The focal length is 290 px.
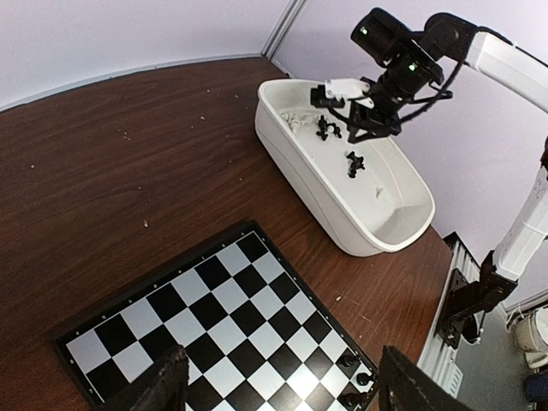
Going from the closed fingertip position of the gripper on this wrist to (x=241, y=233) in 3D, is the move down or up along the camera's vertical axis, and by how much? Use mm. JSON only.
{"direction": "up", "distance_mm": 29}

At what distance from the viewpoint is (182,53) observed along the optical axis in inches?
20.68

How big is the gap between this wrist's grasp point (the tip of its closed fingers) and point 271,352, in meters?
0.216

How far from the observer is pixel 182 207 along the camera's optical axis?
351mm

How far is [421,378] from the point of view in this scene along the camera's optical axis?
6.7 cm

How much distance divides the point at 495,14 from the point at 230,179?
0.624 meters

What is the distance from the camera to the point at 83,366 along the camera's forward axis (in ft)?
0.630

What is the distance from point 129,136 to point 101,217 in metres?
0.139

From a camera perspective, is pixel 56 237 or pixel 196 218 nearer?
pixel 56 237

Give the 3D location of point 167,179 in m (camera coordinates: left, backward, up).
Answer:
(0.152, -0.361, 0.046)

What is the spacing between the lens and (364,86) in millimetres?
400

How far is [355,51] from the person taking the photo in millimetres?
613

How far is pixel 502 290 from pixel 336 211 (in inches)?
13.20

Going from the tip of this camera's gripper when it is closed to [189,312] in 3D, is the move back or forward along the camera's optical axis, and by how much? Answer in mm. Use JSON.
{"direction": "forward", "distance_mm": 178}

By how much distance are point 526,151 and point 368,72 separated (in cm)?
42.0

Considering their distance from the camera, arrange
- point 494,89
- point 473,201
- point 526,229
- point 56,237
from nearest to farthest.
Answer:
point 56,237
point 526,229
point 494,89
point 473,201

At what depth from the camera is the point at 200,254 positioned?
312mm

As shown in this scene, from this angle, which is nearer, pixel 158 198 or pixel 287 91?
pixel 158 198

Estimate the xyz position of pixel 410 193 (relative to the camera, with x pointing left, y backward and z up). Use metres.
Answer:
(-0.256, -0.534, 0.041)

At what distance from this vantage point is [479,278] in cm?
43.2

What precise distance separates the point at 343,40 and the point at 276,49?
7.84 inches

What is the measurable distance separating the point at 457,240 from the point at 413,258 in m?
0.241

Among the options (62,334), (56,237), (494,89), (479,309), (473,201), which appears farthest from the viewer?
(473,201)

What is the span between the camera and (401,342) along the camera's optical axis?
0.395 m

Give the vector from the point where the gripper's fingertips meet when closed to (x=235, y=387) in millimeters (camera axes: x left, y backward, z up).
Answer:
(47, -156, -119)

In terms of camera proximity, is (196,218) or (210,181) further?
(210,181)

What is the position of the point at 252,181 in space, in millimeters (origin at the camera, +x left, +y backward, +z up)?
(44, -430, 49)
